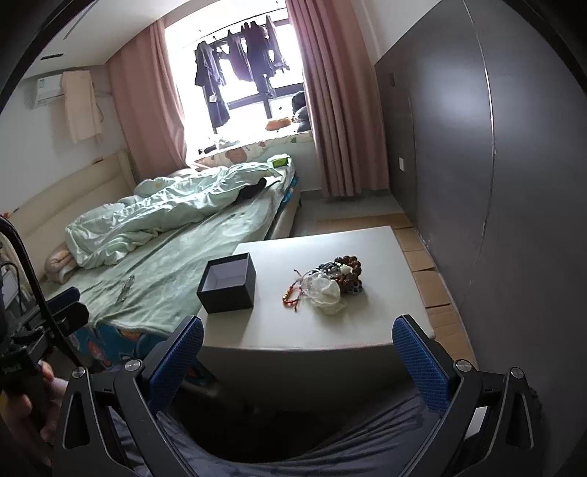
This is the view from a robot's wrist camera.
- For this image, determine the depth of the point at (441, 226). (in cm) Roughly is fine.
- 90 centimetres.
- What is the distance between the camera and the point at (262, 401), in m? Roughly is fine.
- 0.50 metres.
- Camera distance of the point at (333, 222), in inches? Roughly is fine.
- 64 inches.
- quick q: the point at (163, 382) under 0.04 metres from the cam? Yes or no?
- No.
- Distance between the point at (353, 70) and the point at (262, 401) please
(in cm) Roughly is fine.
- 202 centimetres.
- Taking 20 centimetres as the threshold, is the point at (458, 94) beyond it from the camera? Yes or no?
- Yes.
